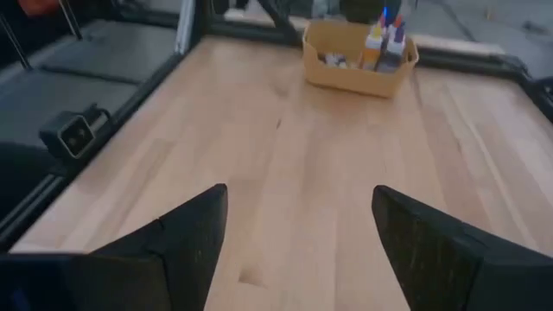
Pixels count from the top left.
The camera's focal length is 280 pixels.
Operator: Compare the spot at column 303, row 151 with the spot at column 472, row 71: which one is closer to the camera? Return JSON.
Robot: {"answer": "spot at column 303, row 151"}
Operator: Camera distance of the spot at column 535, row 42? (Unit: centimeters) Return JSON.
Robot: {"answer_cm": 294.2}
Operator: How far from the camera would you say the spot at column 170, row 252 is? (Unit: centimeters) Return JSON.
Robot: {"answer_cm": 6.2}
